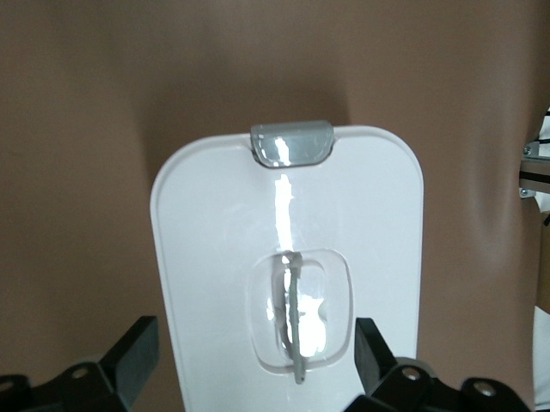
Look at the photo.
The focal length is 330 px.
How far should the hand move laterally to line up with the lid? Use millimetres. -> right: 12
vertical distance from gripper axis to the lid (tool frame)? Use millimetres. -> up: 15
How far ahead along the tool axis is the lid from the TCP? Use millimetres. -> 126
